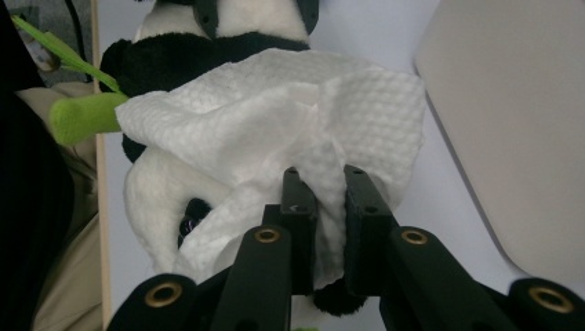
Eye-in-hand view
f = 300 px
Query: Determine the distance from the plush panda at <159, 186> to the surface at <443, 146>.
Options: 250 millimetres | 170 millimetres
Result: 250 millimetres
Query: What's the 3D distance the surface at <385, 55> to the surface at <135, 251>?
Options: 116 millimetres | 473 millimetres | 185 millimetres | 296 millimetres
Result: 296 millimetres
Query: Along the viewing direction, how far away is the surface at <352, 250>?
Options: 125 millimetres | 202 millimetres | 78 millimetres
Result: 78 millimetres
